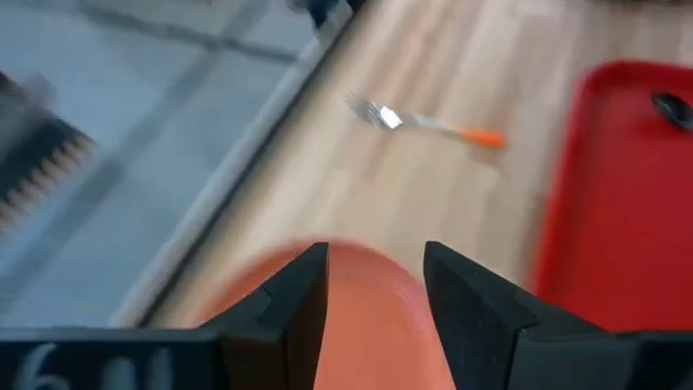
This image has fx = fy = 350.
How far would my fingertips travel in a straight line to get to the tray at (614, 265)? 339 mm
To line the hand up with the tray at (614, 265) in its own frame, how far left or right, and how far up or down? right 247 mm, then down 121 mm
